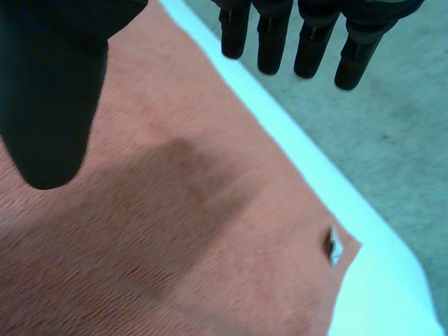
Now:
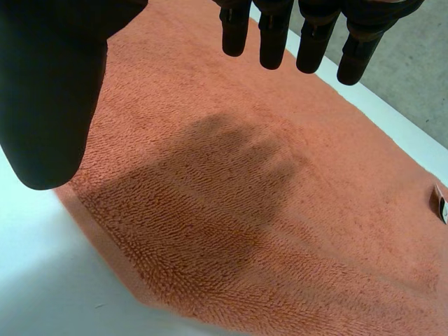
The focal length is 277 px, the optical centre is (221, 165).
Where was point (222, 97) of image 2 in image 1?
[114, 107]
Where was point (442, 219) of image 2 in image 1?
[329, 262]
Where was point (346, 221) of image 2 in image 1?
[223, 264]
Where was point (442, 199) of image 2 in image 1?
[332, 241]
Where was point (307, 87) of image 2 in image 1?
[225, 111]
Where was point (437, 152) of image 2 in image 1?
[345, 191]
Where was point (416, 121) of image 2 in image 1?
[332, 159]
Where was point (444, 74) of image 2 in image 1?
[357, 120]
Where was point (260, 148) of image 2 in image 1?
[141, 171]
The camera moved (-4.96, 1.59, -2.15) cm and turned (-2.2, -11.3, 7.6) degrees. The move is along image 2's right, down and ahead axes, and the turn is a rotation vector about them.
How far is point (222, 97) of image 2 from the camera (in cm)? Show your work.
Same point in image 1: (114, 107)
Lens distortion: small
Corrected for the turn = (114, 107) rotated by (2.2, 11.3, -7.6) degrees = (165, 110)
Parallax in x = 165 - 222 = -57 px
Pixels from centre = 165 - 221 = -56 px
Depth = (focal length * move right - pixels from centre * move ahead) / parallax = (277 * (-4.96) - (-56) * (-2.15)) / (-57) = (-1373.92 - 120.4) / (-57) = -1494.32 / (-57) = 26.2 cm
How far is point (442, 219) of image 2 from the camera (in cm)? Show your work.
Same point in image 1: (329, 262)
Lens distortion: small
Corrected for the turn = (329, 262) rotated by (2.2, 11.3, -7.6) degrees = (409, 240)
Parallax in x = 409 - 442 = -33 px
Pixels from centre = 409 - 221 = 188 px
Depth = (focal length * move right - pixels from centre * move ahead) / parallax = (277 * (-4.96) - 188 * (-2.15)) / (-33) = (-1373.92 - (-404.2)) / (-33) = -969.72 / (-33) = 29.4 cm
